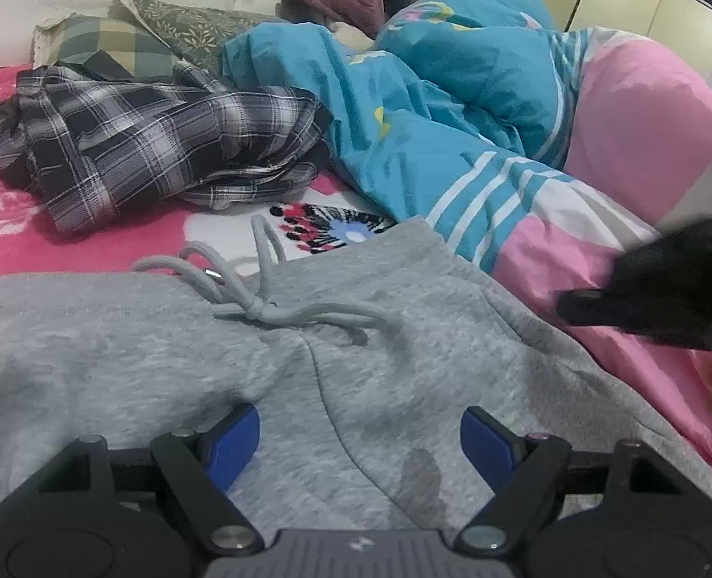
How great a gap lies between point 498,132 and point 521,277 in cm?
30.4

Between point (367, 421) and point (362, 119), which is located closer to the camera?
point (367, 421)

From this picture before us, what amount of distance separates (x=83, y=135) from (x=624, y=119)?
511 millimetres

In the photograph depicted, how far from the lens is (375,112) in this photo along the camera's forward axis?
444 millimetres

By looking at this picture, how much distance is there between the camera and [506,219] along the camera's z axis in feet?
1.129

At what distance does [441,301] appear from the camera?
24.4 cm

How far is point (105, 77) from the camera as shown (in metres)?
0.367

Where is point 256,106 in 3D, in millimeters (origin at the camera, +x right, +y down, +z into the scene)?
(-70, -131, 277)

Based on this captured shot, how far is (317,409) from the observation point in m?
0.162

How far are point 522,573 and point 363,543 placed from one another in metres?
0.026

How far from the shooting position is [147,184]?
230mm

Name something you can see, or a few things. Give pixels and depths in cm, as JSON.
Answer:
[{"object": "grey sweatpants", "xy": [218, 368], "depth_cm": 14.4}, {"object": "pink duvet", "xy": [641, 164], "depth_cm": 35.1}]

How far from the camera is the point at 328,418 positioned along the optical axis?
0.529ft

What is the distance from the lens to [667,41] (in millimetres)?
1286

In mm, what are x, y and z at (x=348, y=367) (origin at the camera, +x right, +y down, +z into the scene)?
(-3, 33, 178)

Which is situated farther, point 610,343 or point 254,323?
point 610,343

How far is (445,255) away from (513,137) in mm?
327

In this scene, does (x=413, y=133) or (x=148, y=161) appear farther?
(x=413, y=133)
